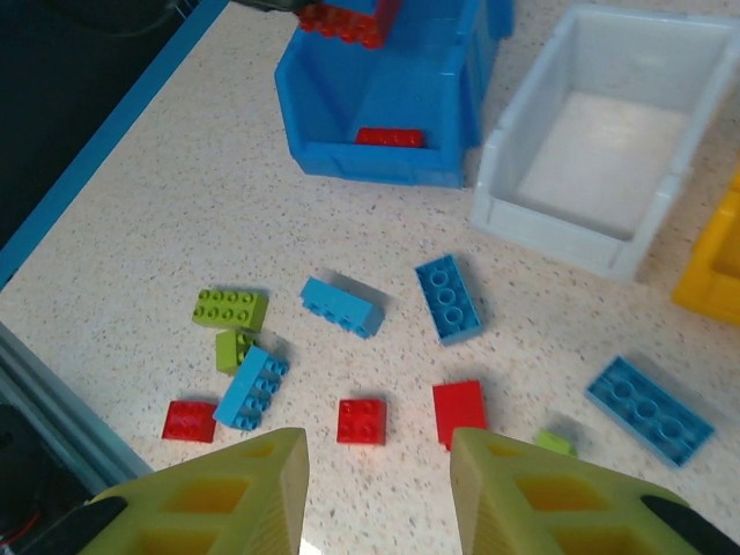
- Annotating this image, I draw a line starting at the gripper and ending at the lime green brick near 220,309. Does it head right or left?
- Left.
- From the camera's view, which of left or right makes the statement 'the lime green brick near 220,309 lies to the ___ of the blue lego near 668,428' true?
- Left.
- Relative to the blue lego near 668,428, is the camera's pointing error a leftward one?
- Yes.
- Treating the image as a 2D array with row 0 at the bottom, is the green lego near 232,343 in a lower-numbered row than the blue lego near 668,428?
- No.
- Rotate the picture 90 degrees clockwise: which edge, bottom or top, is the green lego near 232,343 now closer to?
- Top.
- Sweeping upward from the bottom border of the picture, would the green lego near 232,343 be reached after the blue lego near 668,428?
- Yes.
